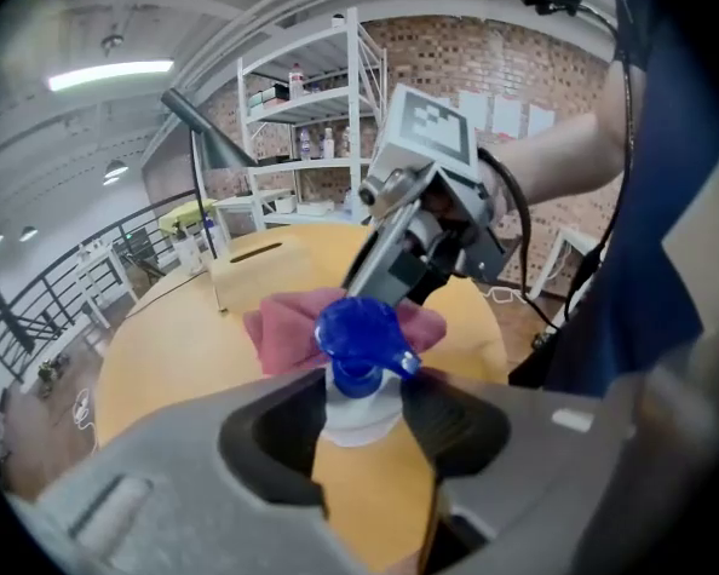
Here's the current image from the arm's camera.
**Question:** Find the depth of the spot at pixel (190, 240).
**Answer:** Depth: 42.6 cm.

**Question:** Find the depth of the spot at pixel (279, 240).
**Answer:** Depth: 44.1 cm.

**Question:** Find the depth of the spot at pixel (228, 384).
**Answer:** Depth: 22.7 cm.

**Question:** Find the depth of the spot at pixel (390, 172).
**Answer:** Depth: 11.6 cm.

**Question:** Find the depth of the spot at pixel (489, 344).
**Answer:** Depth: 28.1 cm.

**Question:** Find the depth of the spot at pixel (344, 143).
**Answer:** Depth: 97.7 cm.

